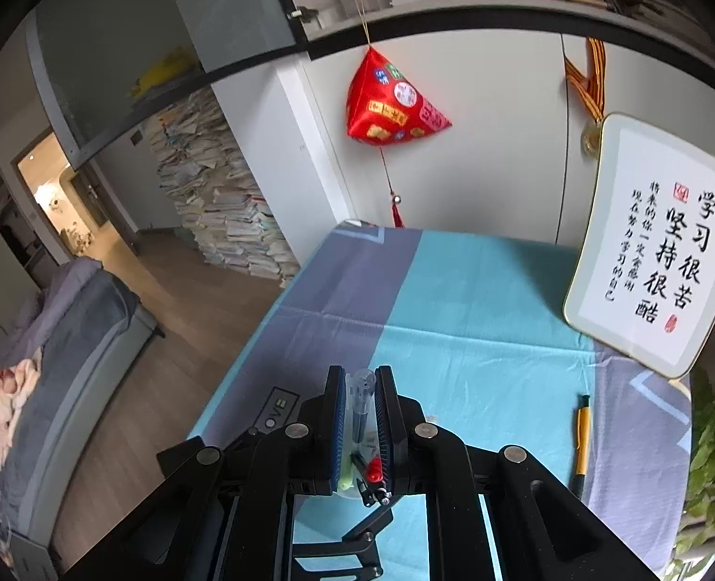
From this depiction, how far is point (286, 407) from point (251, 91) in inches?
25.67

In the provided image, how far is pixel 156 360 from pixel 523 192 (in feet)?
5.304

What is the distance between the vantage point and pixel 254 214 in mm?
1056

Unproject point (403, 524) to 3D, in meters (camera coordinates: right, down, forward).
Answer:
(0.040, 0.201, 0.190)

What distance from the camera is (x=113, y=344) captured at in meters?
1.029

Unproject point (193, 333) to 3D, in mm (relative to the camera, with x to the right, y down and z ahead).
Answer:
(-797, 202, 1253)

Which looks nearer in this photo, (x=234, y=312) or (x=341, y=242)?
(x=341, y=242)

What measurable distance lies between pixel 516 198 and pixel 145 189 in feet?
9.374

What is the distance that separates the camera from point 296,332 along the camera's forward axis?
377mm

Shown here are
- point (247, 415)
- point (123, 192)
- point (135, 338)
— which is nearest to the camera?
point (247, 415)

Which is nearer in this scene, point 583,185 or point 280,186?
point 583,185

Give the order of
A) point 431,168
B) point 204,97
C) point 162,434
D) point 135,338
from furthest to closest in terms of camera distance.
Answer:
point 135,338 > point 162,434 > point 204,97 > point 431,168

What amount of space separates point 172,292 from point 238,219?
877 mm

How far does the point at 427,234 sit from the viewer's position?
1.452 ft

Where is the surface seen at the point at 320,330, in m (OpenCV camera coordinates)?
(-0.047, 0.051, 0.368)

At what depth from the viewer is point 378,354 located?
0.321 meters

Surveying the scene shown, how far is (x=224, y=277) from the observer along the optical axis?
149.8 centimetres

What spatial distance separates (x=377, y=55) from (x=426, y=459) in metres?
0.574

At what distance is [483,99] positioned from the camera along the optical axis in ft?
1.327

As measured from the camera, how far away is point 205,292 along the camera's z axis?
1.461m

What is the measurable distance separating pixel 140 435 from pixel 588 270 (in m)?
1.517

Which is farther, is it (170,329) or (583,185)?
(170,329)

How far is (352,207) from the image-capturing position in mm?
767
